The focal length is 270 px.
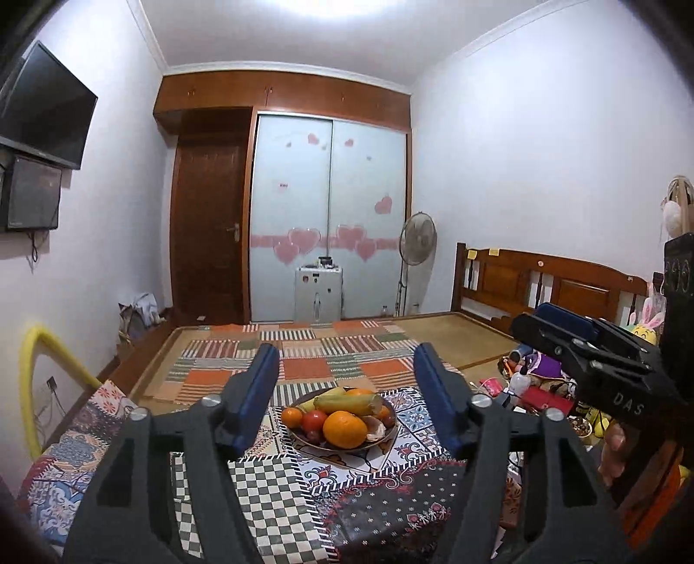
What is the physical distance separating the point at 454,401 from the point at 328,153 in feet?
8.131

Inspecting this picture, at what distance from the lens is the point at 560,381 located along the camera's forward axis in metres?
0.698

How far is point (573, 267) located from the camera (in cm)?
98.1

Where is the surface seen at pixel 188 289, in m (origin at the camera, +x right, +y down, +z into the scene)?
(-1.764, 0.111, 2.585)

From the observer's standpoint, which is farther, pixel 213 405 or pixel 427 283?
pixel 427 283

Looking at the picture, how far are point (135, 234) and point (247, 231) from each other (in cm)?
106.1

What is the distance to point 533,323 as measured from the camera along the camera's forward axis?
134mm

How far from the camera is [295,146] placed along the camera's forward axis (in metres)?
2.152

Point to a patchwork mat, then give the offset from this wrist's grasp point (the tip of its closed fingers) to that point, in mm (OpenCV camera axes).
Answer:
(304, 356), offset (-191, 302, 997)

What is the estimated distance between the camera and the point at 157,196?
2.161 metres

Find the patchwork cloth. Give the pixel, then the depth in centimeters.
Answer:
(278, 490), 27.1 centimeters

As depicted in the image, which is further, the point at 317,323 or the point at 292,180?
the point at 292,180

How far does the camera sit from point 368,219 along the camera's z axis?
8.032 feet

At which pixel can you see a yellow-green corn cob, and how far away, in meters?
[347,404], 0.399 meters

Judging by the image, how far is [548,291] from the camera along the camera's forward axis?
1160mm

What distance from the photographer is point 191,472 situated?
1.95 inches

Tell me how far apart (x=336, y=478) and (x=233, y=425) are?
333 mm

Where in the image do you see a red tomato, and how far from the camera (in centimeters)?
(313, 420), 38.3 centimeters

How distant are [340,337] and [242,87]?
2302mm

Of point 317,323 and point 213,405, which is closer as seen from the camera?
point 213,405

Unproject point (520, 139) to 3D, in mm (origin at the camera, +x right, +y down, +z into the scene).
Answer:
(1062, -861, 1216)

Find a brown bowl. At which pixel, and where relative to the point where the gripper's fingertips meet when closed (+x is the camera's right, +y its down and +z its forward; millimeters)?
(304,438), offset (-70, 221, 240)
